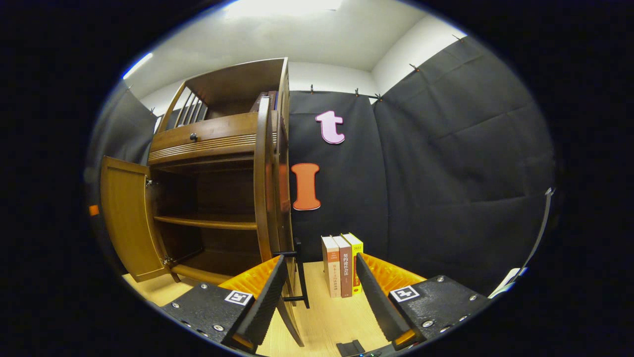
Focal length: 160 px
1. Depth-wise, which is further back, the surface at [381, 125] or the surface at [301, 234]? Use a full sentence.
Of the two, the surface at [381, 125] and the surface at [301, 234], the farther is the surface at [381, 125].
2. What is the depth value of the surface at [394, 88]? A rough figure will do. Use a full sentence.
From the lens, the surface at [394, 88] is about 90 centimetres away.
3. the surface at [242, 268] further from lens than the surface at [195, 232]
no
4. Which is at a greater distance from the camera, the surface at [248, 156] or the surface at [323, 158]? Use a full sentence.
Out of the surface at [248, 156] and the surface at [323, 158], the one further from the camera is the surface at [323, 158].
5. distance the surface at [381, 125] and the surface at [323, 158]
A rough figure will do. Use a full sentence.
A string stretched from the surface at [381, 125] to the surface at [323, 158] would measure 57 centimetres.
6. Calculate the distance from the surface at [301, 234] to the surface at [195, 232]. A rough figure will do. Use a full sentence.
The segment joining the surface at [301, 234] and the surface at [195, 232] has a length of 68 centimetres.
